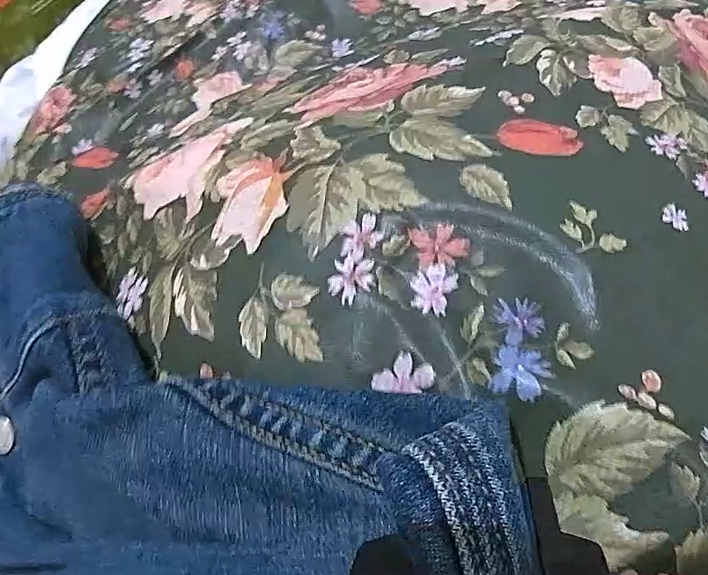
Prompt: Please tell me the depth of the jacket at 123,489 as seen from the camera. Use cm. Digits only.
Response: 12.6

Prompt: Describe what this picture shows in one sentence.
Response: A blue denim garment lies on a dark green fabric printed with pink, red and purple flowers and green leaves, with black gripper tips at the bottom edge.

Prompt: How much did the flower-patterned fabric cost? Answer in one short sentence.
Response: I can't tell its price from the photo.

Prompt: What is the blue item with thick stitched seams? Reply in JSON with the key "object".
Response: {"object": "denim garment"}

